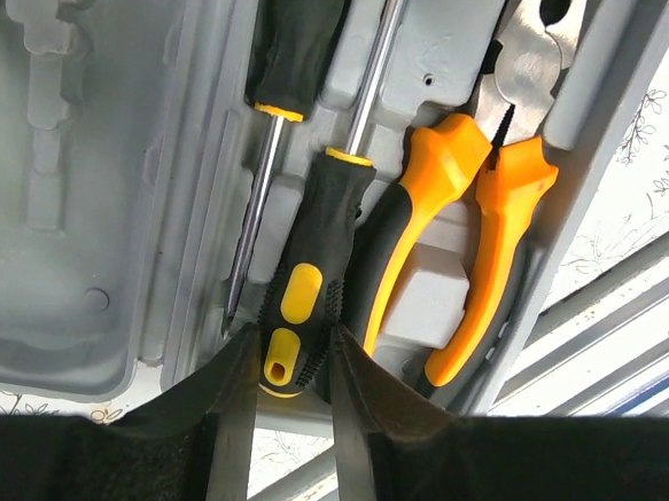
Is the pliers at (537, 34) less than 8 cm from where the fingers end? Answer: No
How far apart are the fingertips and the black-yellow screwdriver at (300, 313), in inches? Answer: Approx. 0.6 in
